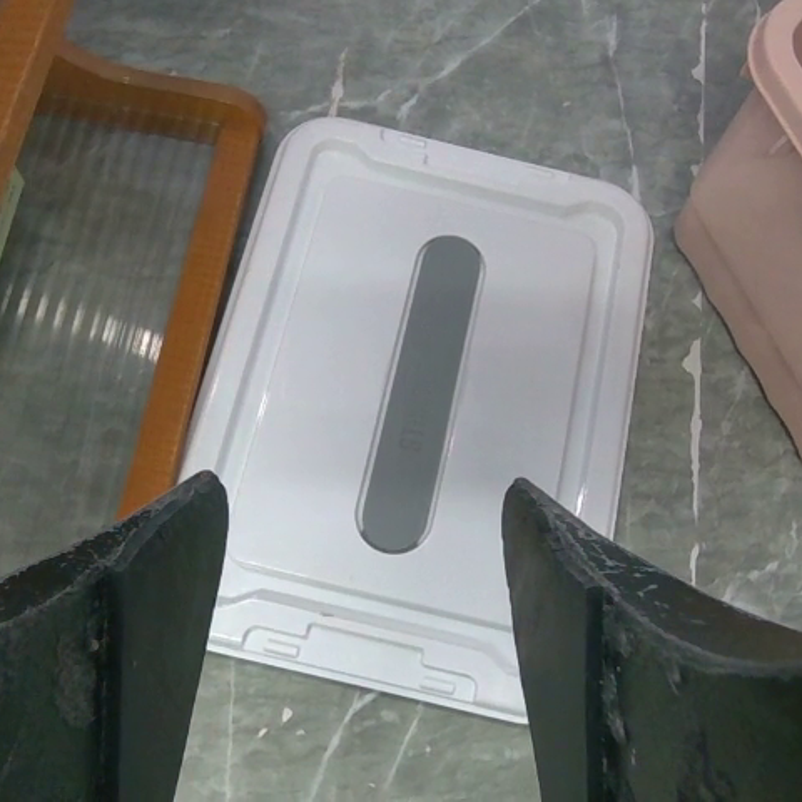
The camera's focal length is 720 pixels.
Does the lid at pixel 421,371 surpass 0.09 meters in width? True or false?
true
